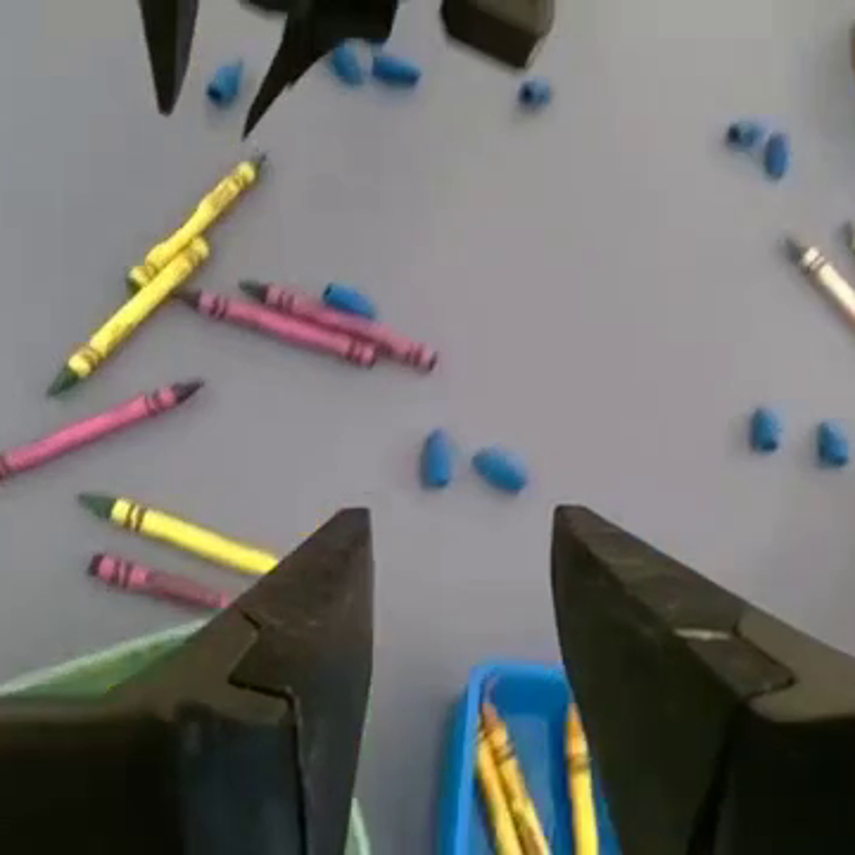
To get the tool pointing straight at the green tray at (x=89, y=675), which way do I go and by how much?
1: 10.3cm right / 10.1cm down 2: 10.3cm right / 10.1cm up 3: 10.3cm left / 10.1cm up 4: 10.3cm left / 10.1cm down
-> 4
From the wrist cam's point of view, where is the blue tray at (x=530, y=692) relative to the gripper's aim, horizontally and vertically?
1: 4.0cm left / 13.7cm down 2: 4.0cm right / 13.7cm up 3: 4.0cm right / 13.7cm down 4: 4.0cm left / 13.7cm up
-> 3
need to line up on the yellow crayon at (x=236, y=181), how much each way
1: 8.0cm left / 3.5cm up 2: 8.0cm right / 3.5cm up 3: 8.0cm left / 3.5cm down 4: 8.0cm right / 3.5cm down
-> 1
From this vantage point, how far off is the green tray at (x=89, y=675)?
1: 44.1cm 2: 23.8cm 3: 81.6cm 4: 12.8cm
-> 2
